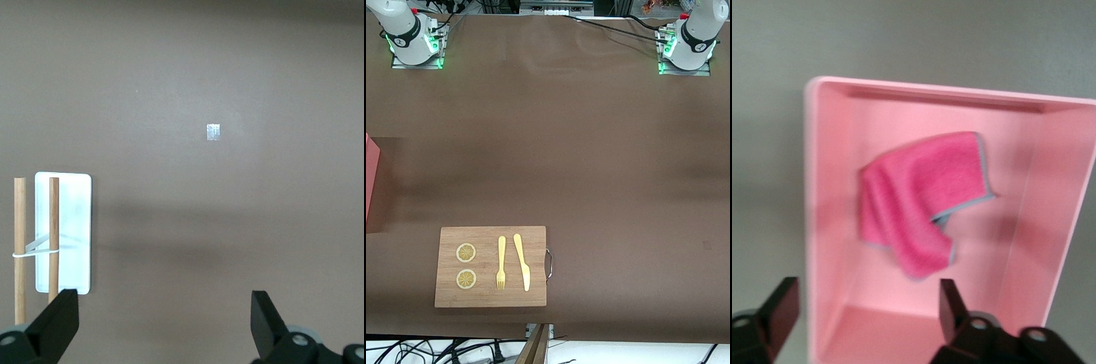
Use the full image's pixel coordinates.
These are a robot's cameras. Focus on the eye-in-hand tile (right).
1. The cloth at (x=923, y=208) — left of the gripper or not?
no
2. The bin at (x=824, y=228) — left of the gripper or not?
yes
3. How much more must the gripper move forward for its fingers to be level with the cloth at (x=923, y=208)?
18.1 centimetres
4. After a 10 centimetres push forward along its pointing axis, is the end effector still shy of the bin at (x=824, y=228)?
yes
